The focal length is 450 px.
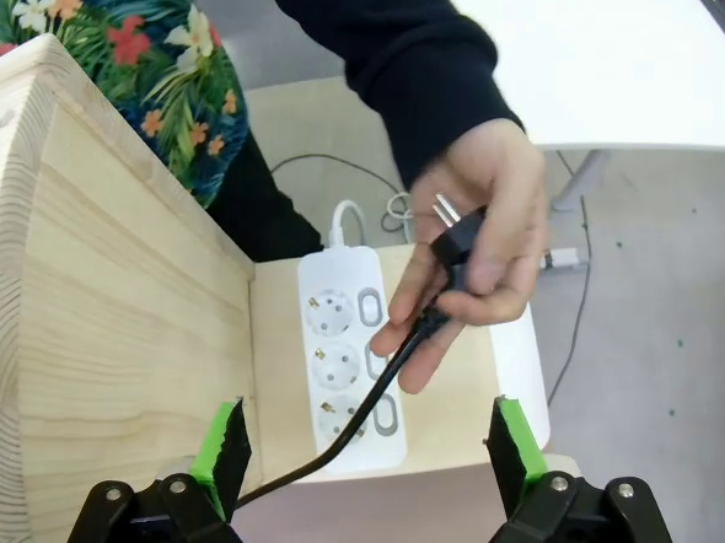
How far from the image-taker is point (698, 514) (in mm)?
1049

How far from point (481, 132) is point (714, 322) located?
164.9 cm

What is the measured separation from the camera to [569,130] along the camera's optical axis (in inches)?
20.01

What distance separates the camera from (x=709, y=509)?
104.8 centimetres

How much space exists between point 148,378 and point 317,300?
174mm

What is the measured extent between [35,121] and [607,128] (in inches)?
23.77

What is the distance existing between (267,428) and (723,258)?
1.808 metres

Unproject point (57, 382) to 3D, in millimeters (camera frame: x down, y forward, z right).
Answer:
(38, 128, -108)

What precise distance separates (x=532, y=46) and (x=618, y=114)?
0.520ft

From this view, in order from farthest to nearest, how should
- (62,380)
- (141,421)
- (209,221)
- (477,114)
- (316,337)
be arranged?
(316,337) → (209,221) → (477,114) → (141,421) → (62,380)

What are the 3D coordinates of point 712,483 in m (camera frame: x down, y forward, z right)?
(0.730, 1.077, 1.237)

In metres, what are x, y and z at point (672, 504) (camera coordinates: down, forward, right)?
(0.767, 1.076, 1.046)

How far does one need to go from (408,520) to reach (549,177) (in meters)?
1.401

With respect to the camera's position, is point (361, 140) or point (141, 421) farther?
point (361, 140)

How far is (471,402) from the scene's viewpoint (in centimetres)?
35.5

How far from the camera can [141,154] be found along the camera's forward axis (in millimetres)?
204

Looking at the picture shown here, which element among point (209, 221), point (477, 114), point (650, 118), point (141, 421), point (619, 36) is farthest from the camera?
point (619, 36)

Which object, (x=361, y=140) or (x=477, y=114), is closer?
(x=477, y=114)

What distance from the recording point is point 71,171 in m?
0.150

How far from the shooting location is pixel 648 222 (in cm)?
140.5

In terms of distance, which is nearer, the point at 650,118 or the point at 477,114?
the point at 477,114

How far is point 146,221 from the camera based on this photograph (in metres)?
0.215

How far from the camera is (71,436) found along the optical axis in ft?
0.422
